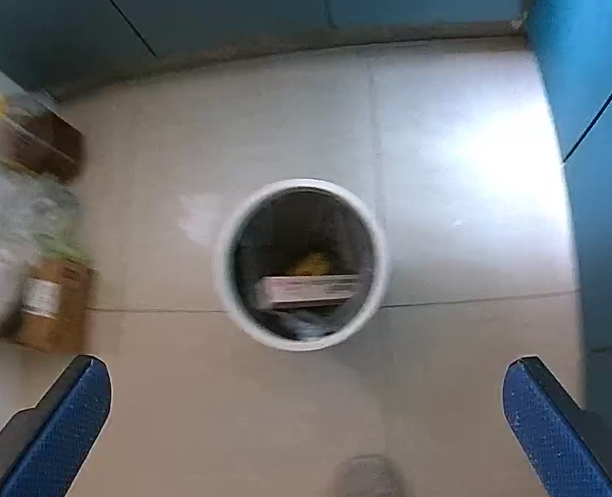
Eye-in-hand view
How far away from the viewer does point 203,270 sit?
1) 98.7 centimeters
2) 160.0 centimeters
1
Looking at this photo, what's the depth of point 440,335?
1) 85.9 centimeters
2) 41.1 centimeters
1
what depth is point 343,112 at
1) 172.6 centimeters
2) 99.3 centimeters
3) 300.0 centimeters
2
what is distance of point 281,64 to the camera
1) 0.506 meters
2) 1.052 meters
2
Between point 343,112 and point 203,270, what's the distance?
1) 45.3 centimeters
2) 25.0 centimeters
1
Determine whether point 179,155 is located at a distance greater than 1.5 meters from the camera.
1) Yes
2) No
2
